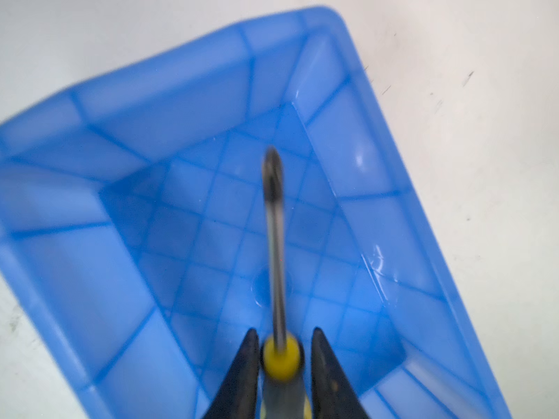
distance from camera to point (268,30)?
Estimated at 8.3 cm.
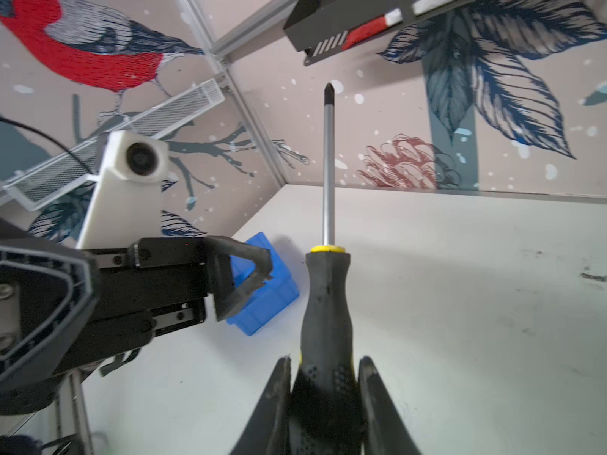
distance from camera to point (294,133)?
Estimated at 78.3 cm.
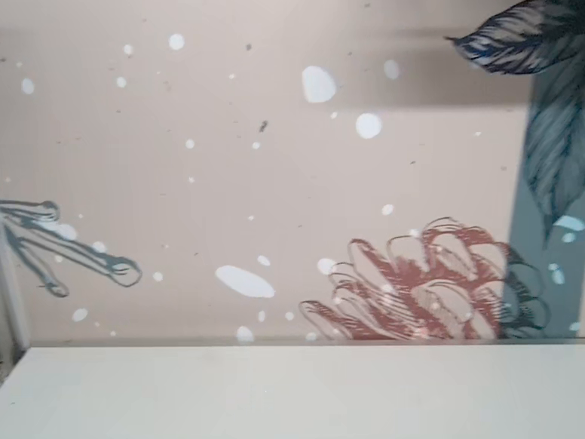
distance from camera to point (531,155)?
Estimated at 51.9 cm.
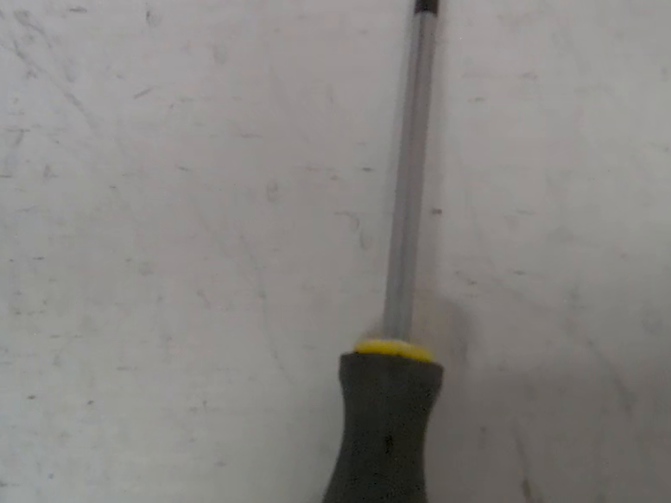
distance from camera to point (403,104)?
Estimated at 11.8 cm.
